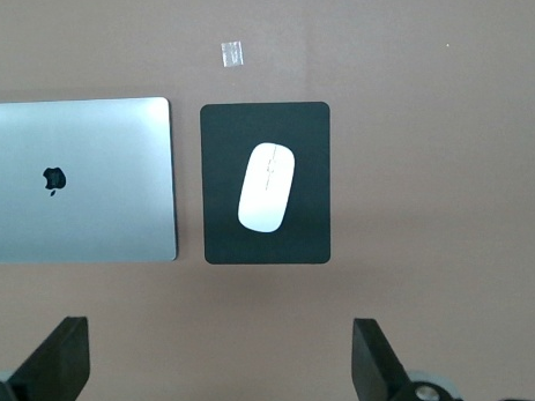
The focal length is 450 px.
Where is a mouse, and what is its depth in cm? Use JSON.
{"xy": [267, 186], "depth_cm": 55.7}
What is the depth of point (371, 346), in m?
0.127
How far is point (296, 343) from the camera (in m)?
0.592
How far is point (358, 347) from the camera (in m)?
0.140
